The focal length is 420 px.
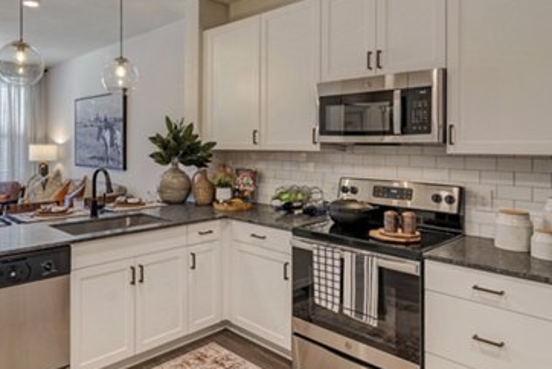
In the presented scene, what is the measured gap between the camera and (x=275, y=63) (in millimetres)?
3162

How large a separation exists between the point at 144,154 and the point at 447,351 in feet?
12.2

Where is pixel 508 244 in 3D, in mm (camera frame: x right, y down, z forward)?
(1125, 287, 2337)

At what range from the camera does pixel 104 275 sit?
238cm

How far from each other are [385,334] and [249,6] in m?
2.85

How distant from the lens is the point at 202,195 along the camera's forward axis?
3.56 metres

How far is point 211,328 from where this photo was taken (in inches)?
124

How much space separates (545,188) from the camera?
2459 mm

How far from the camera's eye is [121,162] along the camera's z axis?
5122 mm

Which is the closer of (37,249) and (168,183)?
(37,249)

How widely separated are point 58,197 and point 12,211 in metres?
1.34

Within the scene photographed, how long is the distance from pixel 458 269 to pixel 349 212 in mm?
636

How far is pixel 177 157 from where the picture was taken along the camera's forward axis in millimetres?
3530

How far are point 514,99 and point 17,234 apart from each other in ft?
9.05

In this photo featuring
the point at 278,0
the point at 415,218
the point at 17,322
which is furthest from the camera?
the point at 278,0

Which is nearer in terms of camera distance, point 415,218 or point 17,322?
point 17,322

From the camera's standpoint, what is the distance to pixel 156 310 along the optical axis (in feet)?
8.89

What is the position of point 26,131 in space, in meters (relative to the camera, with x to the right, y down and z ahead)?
(-4.29, -0.90, 6.52)

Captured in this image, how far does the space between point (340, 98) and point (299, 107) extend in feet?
1.20

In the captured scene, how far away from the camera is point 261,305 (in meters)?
2.98

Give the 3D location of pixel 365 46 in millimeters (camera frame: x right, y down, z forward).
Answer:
(540, -874, 2700)

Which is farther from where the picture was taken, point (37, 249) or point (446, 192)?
point (446, 192)

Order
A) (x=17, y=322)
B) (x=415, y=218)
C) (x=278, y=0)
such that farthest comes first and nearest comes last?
(x=278, y=0), (x=415, y=218), (x=17, y=322)
